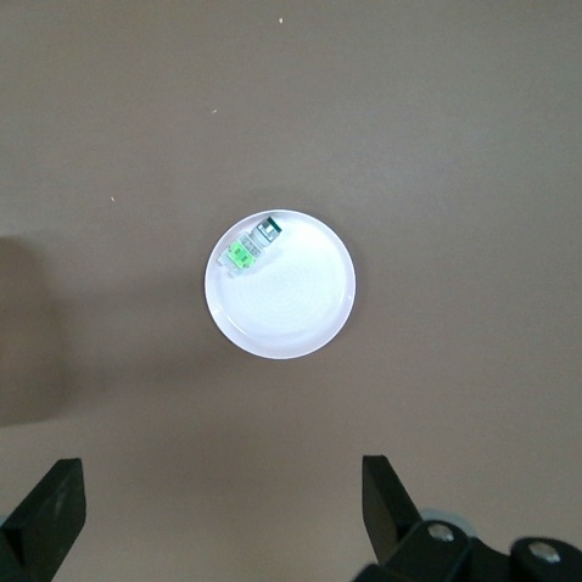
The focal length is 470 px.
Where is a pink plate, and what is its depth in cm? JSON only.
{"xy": [287, 300], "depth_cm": 59.6}
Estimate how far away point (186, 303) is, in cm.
61.0
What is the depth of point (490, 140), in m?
0.547
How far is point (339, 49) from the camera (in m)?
0.546
